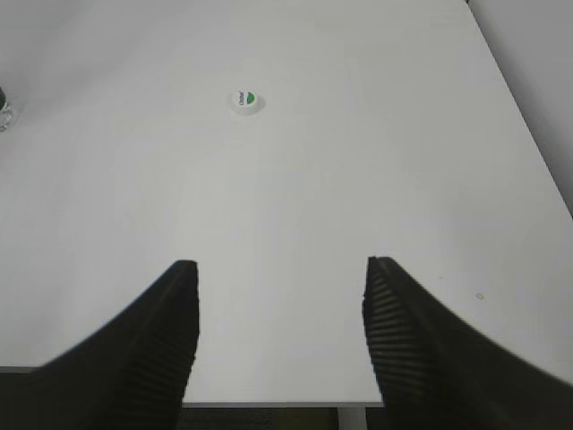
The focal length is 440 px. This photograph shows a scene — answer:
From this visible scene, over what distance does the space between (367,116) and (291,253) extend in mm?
211

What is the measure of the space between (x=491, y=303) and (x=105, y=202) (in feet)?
1.184

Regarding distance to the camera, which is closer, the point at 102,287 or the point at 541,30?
the point at 102,287

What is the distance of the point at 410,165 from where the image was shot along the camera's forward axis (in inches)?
18.73

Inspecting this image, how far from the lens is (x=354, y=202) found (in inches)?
17.30

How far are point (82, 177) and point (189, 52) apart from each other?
0.227 metres

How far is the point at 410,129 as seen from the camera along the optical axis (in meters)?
0.510

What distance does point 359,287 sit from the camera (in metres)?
0.384

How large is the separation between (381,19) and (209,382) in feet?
1.803

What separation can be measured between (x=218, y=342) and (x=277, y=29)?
0.442 m

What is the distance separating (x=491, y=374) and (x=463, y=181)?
430 mm

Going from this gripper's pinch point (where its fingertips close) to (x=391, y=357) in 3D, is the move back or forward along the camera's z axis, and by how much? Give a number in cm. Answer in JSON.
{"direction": "back", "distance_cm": 2.2}

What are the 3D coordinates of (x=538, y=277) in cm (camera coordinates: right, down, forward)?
(22.7, 7.1, 40.3)

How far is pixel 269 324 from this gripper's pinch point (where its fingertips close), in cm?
24.8

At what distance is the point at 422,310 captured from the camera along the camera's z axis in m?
0.090

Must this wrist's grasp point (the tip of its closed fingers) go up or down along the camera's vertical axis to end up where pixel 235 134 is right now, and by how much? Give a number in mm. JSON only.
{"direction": "up", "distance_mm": 96}

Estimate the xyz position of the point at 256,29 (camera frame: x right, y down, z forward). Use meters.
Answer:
(-0.045, -0.235, 0.610)

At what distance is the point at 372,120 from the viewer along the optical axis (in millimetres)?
515

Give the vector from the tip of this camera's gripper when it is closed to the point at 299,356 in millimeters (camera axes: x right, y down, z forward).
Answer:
(9, 97, 223)

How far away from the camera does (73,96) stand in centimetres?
50.1

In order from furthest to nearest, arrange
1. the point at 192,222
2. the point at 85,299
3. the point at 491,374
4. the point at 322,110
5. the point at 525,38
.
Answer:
the point at 525,38 > the point at 322,110 > the point at 192,222 > the point at 85,299 > the point at 491,374

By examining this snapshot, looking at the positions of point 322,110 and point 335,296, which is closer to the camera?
point 335,296

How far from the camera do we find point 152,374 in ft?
0.268

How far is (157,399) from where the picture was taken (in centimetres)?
8.4

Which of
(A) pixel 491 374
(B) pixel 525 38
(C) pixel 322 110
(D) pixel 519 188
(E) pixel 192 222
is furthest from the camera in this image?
(B) pixel 525 38

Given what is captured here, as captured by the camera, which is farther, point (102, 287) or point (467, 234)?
point (467, 234)

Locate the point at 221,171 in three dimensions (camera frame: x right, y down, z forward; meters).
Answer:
(-0.069, -0.028, 0.450)
